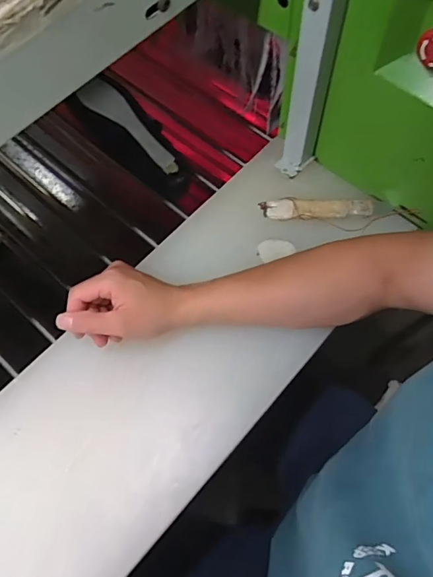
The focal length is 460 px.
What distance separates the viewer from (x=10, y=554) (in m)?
0.462

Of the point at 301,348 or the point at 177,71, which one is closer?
the point at 301,348

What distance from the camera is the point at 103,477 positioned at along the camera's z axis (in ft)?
1.616

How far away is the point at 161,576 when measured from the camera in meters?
0.623

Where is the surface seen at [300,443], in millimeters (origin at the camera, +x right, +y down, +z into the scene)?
(130, 240, 707)

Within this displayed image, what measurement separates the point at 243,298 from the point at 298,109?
0.819ft

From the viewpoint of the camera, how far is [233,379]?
0.534 m

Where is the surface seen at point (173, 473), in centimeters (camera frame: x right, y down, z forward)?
(-4.6, 20.1, 49.8)

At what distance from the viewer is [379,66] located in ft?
1.551

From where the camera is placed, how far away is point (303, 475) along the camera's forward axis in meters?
0.698

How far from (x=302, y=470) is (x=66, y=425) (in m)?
0.377

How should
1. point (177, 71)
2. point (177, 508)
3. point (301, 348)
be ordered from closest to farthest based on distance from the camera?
point (177, 508), point (301, 348), point (177, 71)

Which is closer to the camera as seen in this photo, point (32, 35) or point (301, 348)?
point (32, 35)

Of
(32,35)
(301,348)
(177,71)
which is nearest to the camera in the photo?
(32,35)

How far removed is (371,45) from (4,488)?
58.8cm

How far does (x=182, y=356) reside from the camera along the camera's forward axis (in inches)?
20.98

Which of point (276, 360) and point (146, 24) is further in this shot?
point (276, 360)

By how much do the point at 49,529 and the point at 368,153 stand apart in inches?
21.15

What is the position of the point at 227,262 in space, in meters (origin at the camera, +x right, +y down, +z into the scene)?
(0.015, -0.037, 0.641)

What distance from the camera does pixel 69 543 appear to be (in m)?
0.470

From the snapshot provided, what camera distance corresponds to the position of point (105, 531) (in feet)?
1.562

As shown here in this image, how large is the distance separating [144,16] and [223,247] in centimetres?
30.5

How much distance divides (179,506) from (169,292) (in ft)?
0.750
